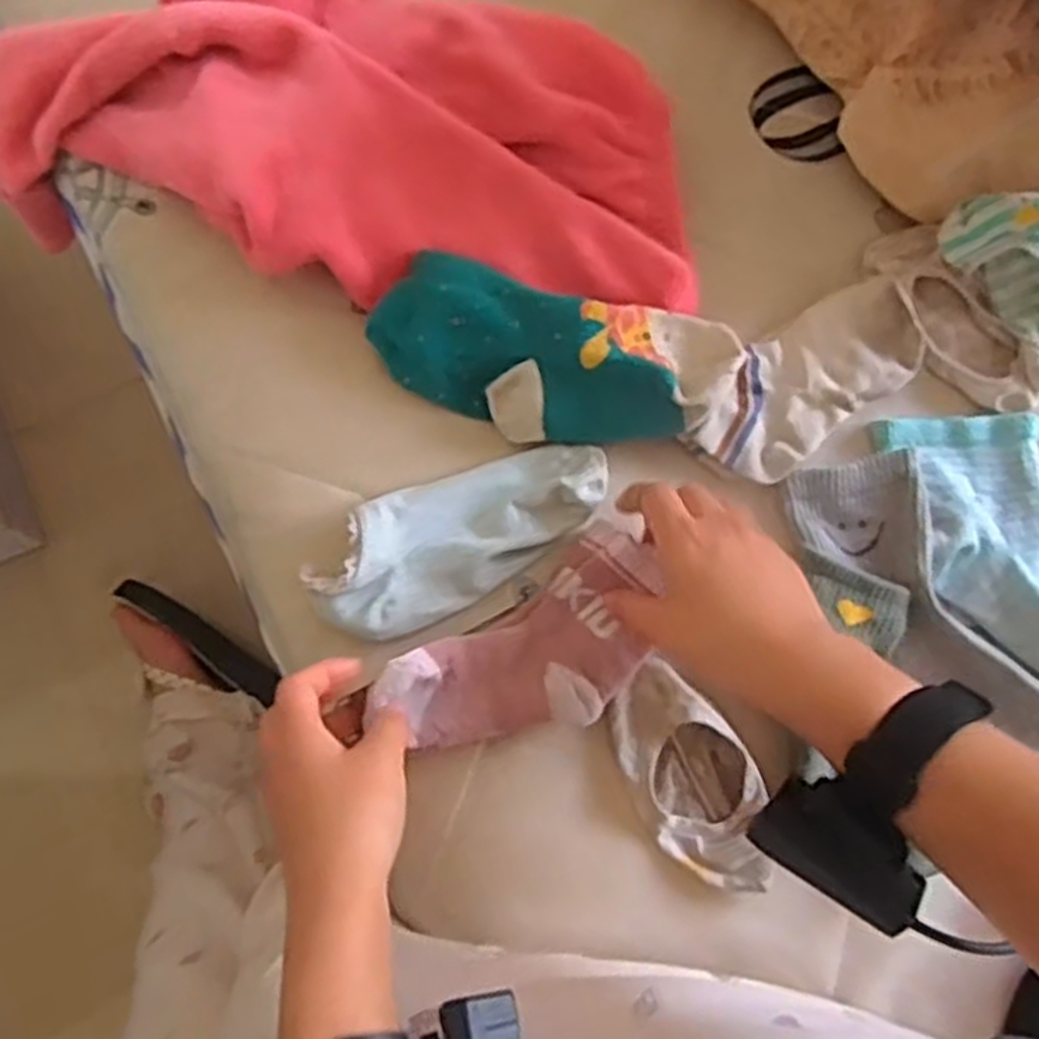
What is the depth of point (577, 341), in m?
0.519
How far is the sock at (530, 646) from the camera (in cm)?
51.0
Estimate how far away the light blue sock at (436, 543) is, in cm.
52.8
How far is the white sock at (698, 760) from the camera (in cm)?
51.0
